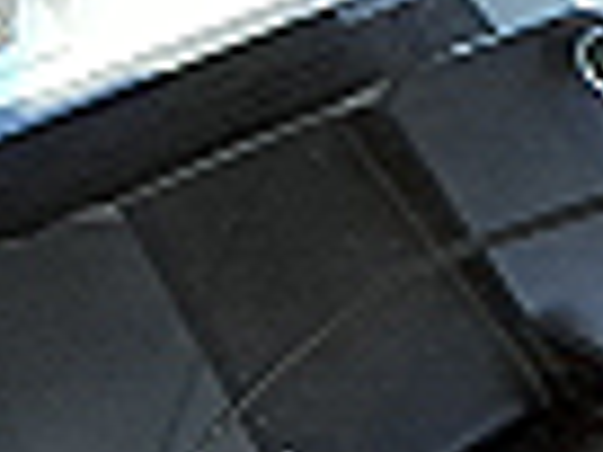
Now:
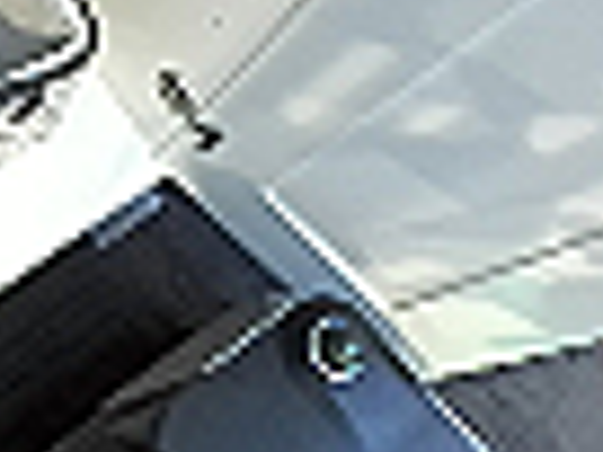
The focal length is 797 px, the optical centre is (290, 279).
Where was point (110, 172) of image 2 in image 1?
out of view
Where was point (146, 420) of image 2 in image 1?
[380, 91]
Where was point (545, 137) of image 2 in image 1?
out of view
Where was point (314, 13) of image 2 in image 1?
out of view
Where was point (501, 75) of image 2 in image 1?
out of view
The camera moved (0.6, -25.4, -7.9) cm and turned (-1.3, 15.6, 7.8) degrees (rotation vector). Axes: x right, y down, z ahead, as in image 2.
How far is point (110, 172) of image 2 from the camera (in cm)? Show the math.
Same point in image 1: out of view, so can't triangulate
Depth ≈ 87.0 cm
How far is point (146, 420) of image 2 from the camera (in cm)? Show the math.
Same point in image 1: (380, 91)
Lens distortion: small
With the camera's turn undone = (380, 91) rotated by (1.3, -15.6, -7.8) degrees = (134, 74)
Shift in y = 74 - 420 = -346 px
Pixels from centre = 74 - 279 = -205 px
Depth = (focal length · move down - pixels from centre · move ahead) / shift = (797 · (-25.4) - (-205) · (-7.9)) / (-346) = (-20243.8 - 1619.5) / (-346) = -21863.3 / (-346) = 63.2 cm
